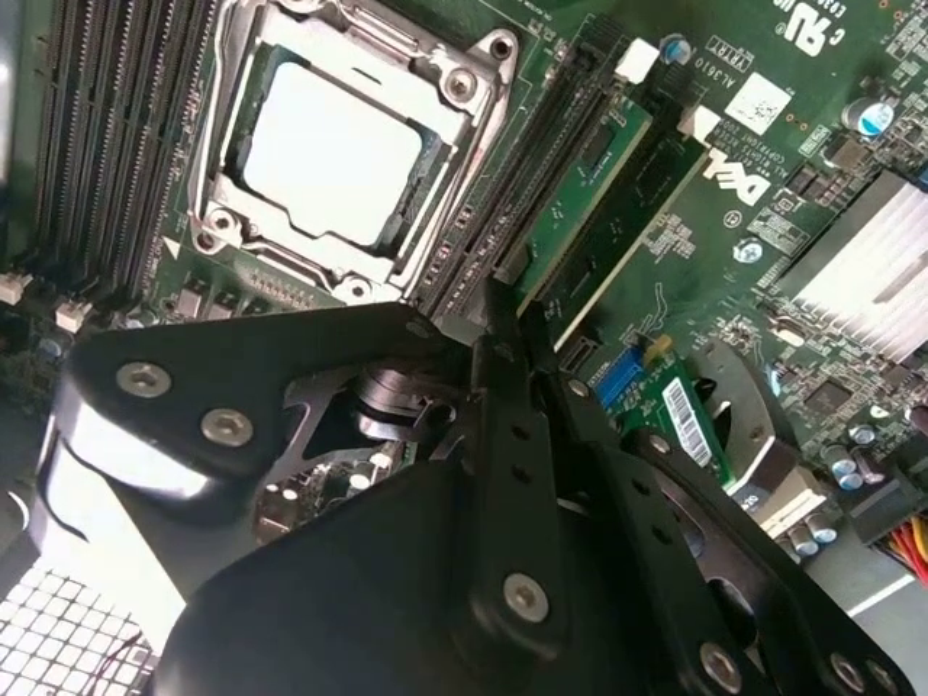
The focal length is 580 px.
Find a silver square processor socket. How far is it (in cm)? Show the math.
Location: (340, 137)
Opposite edges: (256, 123), (398, 201)
Size in the image = √((398 − 256)² + (201 − 123)²) = 162 px
True size ≈ 4.4 cm
Distance from the camera = focal length × true size / size in the image = 580 × 4.4 / 162 = 15.8 cm
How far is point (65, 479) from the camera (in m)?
0.07
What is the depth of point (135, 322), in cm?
19.7
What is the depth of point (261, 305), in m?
0.20
